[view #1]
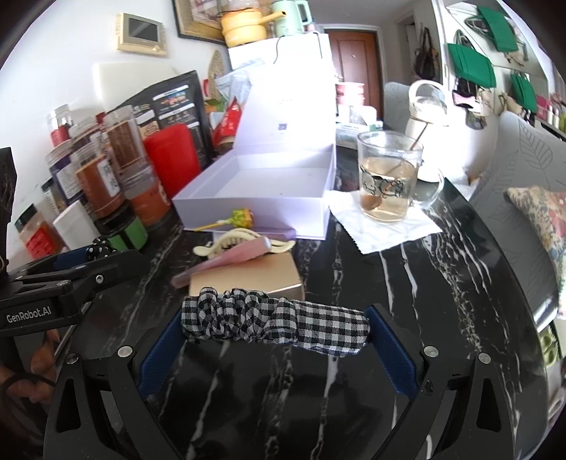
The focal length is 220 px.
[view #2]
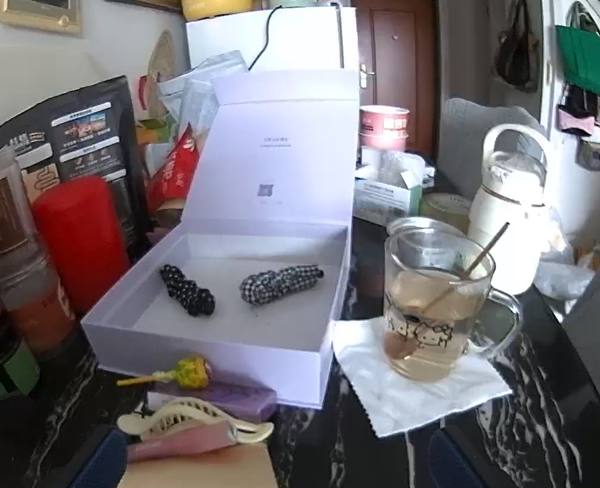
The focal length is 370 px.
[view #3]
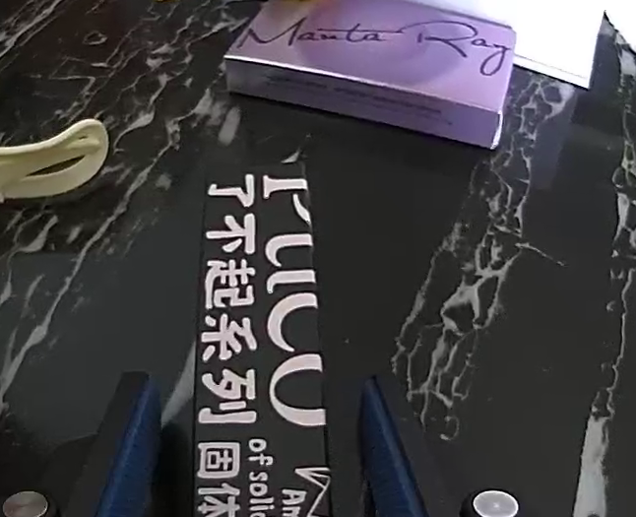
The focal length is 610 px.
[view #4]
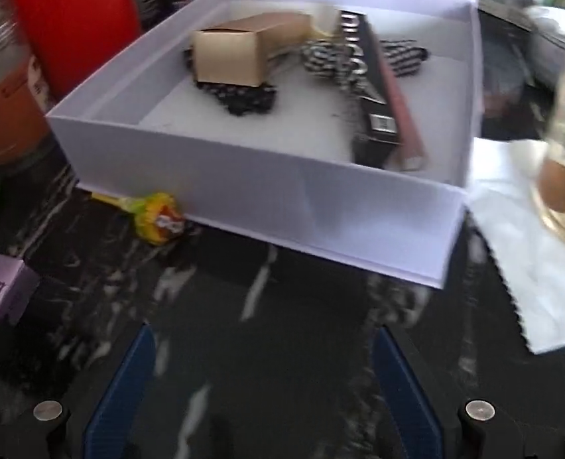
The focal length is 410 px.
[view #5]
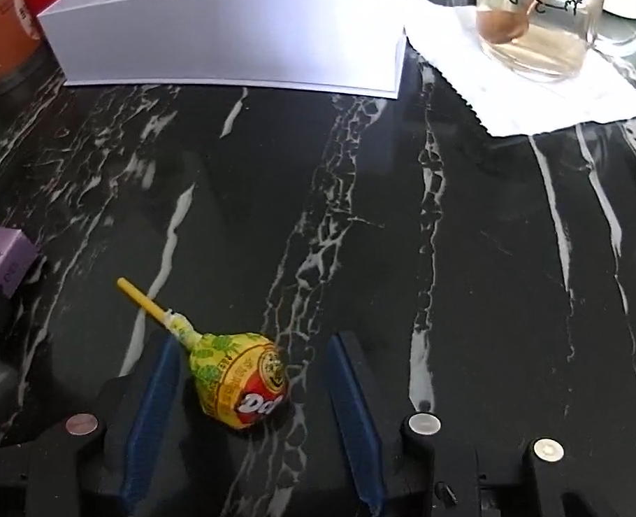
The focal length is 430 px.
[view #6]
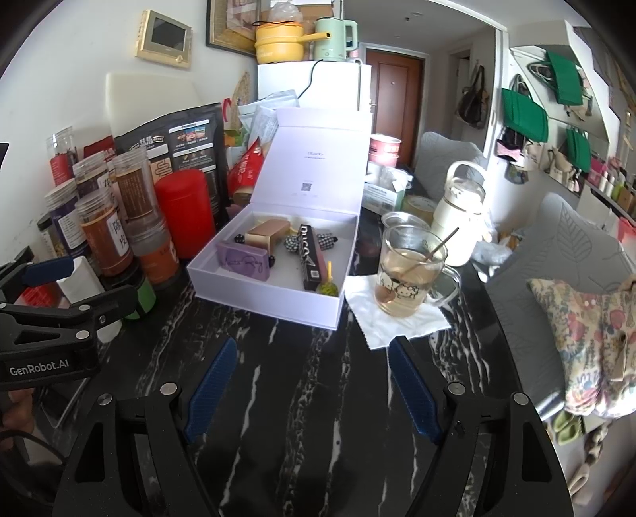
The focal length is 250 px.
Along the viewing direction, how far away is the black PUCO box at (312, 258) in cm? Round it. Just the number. 37
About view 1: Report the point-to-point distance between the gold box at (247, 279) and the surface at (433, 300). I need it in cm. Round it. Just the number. 18
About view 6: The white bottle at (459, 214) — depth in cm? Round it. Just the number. 35
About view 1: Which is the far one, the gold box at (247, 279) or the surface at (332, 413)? gold box at (247, 279)
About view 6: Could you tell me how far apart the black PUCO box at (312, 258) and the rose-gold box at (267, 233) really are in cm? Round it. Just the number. 8
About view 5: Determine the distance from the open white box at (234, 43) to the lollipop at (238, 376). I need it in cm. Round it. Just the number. 17
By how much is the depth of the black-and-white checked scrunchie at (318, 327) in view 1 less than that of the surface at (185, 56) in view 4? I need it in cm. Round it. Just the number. 20
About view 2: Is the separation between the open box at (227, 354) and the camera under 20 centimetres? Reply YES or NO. NO.
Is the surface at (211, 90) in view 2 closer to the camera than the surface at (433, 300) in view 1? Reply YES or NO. NO.
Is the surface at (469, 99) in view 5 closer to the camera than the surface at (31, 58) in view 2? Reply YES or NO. YES.
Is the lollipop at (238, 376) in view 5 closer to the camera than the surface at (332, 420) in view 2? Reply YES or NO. YES.
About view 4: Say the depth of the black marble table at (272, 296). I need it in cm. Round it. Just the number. 18
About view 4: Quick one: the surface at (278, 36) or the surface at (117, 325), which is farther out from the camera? surface at (278, 36)
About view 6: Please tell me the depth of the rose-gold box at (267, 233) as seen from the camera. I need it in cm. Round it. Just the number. 38
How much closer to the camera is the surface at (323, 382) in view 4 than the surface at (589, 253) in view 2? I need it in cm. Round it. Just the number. 148
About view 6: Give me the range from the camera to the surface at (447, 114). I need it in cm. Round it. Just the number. 222
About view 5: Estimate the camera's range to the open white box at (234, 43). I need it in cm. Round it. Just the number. 20
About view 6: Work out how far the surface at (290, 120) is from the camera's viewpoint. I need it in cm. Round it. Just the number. 50
